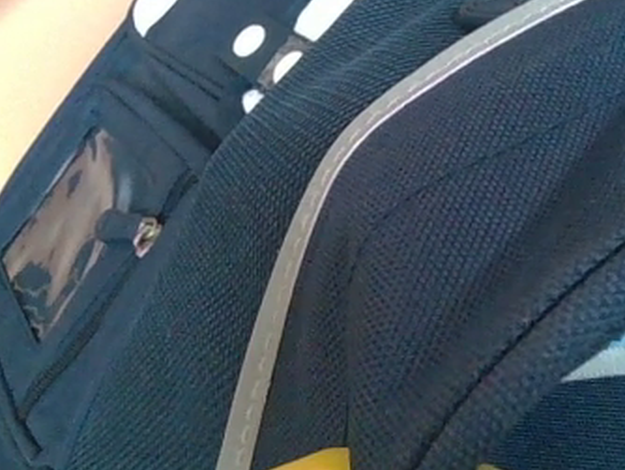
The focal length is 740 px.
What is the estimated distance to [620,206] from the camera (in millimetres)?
72

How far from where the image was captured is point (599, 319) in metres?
0.07

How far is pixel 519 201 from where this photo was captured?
87mm

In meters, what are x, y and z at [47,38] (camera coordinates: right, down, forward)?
(-0.138, -0.104, 0.396)

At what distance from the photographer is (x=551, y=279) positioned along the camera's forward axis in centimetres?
7.0

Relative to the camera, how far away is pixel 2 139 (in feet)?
1.39

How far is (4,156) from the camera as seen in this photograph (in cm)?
43.0

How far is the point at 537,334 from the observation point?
0.07 metres

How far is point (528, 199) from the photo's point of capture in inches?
3.38

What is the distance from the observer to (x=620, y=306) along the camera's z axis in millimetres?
66

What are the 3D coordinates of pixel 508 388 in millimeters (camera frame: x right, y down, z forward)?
(18, 14, 65)

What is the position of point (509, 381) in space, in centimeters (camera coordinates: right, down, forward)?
(1.8, 1.3, 6.6)
